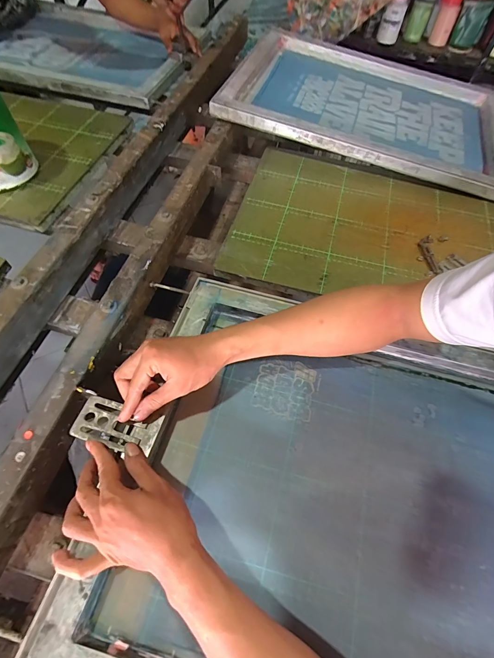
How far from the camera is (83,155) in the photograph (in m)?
0.701

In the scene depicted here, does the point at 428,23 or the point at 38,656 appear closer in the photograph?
the point at 38,656

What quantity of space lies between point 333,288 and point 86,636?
536mm

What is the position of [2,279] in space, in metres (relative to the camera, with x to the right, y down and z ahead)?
(-0.412, -0.081, 0.534)

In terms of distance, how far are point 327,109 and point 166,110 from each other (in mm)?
385

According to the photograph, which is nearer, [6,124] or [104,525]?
[104,525]

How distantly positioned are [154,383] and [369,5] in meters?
1.635

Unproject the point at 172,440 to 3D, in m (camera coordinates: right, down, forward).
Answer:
(-0.096, 0.146, 0.388)

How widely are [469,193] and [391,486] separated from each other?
637 mm

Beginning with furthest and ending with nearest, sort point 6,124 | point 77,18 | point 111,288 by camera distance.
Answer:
1. point 77,18
2. point 6,124
3. point 111,288

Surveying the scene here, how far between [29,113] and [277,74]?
24.77 inches

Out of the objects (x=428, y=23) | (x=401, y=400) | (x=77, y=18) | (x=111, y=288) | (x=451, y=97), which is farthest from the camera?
(x=428, y=23)

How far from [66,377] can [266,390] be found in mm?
260

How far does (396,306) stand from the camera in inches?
14.73

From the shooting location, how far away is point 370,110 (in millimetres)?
773

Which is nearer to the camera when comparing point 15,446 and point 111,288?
point 15,446

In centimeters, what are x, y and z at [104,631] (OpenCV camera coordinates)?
(-14.2, 30.3, 28.9)

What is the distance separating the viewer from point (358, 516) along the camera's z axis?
342mm

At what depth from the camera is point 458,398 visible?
0.416 metres

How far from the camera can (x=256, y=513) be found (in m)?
0.343

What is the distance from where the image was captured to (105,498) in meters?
0.284

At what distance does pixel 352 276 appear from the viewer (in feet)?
1.750

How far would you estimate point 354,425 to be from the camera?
1.291ft
